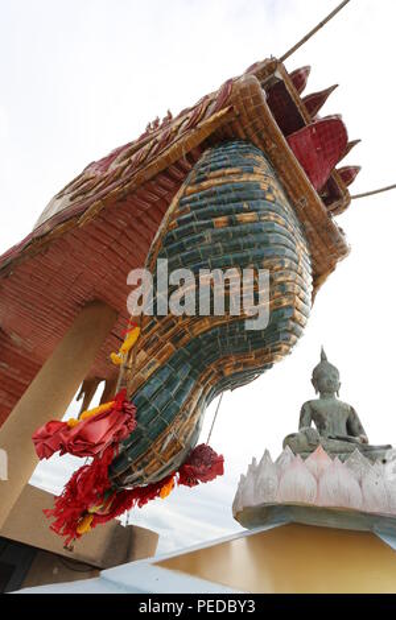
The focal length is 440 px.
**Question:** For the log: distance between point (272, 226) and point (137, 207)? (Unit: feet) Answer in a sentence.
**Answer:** The actual distance between point (272, 226) and point (137, 207) is close to 4.5 feet.

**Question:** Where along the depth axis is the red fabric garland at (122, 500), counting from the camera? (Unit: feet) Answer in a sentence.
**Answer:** The distance between the lens and the red fabric garland at (122, 500) is 8.5 feet.

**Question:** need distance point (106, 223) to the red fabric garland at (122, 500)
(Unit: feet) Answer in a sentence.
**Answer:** The estimated distance from the red fabric garland at (122, 500) to point (106, 223) is 7.4 feet.

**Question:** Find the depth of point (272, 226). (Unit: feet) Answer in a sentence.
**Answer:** Seen from the camera, point (272, 226) lies at a depth of 9.2 feet.

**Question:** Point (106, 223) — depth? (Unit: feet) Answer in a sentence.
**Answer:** Seen from the camera, point (106, 223) lies at a depth of 12.6 feet.

